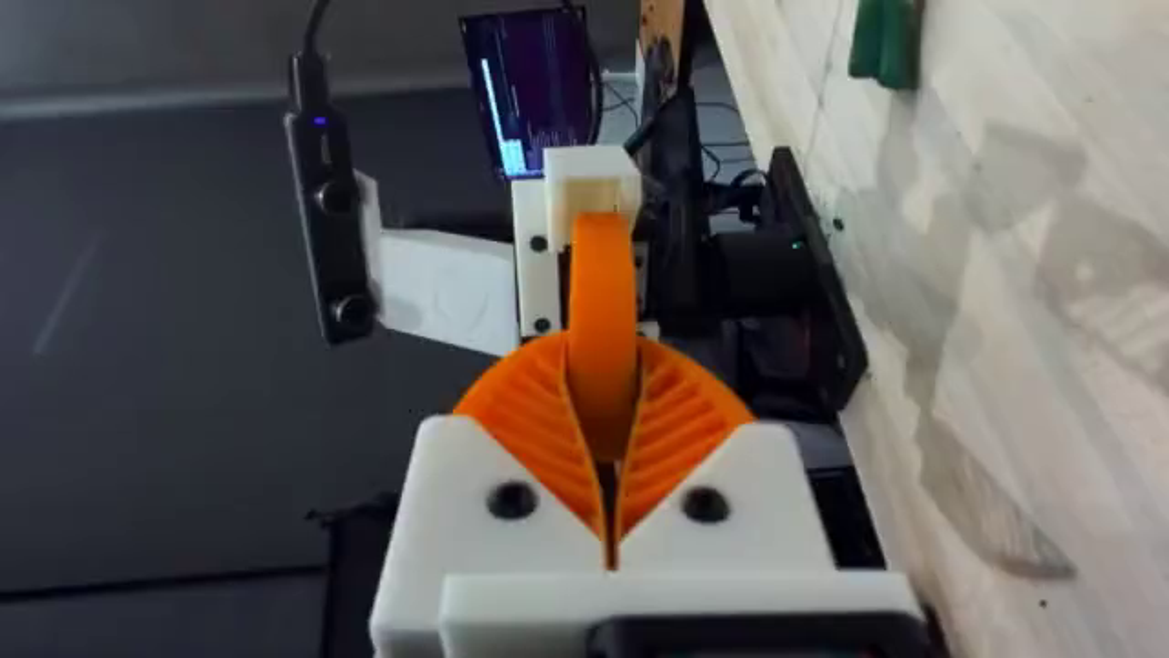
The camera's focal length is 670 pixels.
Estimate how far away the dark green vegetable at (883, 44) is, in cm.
30.5
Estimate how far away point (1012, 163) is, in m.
0.259
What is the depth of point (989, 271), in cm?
27.8
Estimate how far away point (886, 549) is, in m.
0.388
